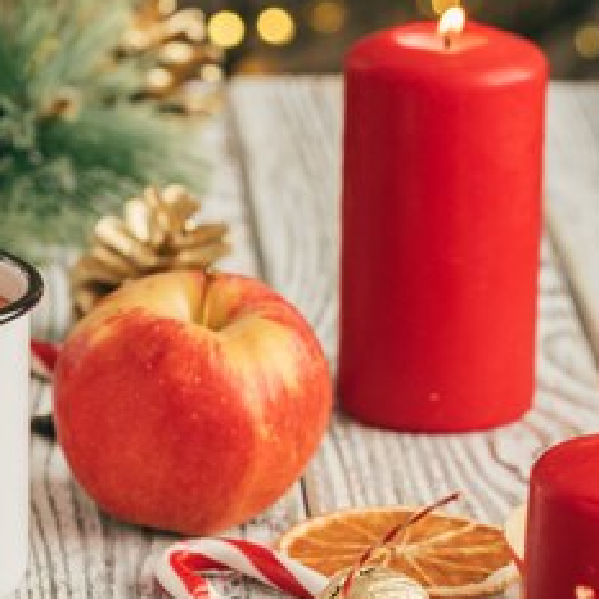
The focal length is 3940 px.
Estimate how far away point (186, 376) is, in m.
1.06
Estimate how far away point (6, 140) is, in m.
1.30
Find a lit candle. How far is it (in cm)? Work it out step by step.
Position in the image: (438, 224)
Endpoints: (433, 430), (453, 8)
Size in the image = sqrt((453 - 433)^2 + (430 - 8)^2) = 422 px
True size: about 12.2 cm
Distance = focal length * true size / size in the image = 3940 * 12.2 / 422 = 113.9 cm
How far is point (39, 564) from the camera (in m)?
1.07
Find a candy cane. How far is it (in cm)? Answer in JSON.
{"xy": [302, 587], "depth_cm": 104.4}
